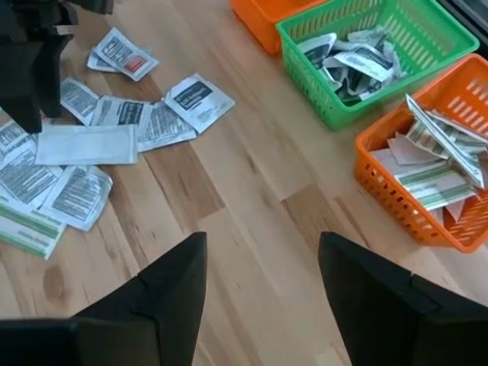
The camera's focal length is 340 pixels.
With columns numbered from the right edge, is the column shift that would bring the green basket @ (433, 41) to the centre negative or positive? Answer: Positive.
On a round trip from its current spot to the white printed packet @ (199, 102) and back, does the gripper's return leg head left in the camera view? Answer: No.
